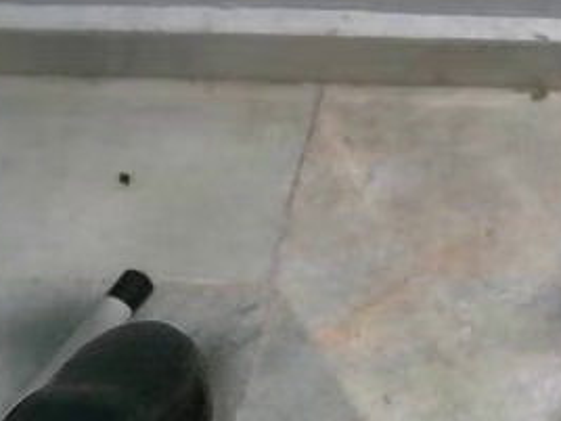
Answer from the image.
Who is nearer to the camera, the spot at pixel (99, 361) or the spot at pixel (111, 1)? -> the spot at pixel (99, 361)
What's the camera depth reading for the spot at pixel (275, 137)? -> around 71.3 centimeters
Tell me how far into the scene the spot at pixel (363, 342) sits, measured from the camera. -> around 65.8 centimeters
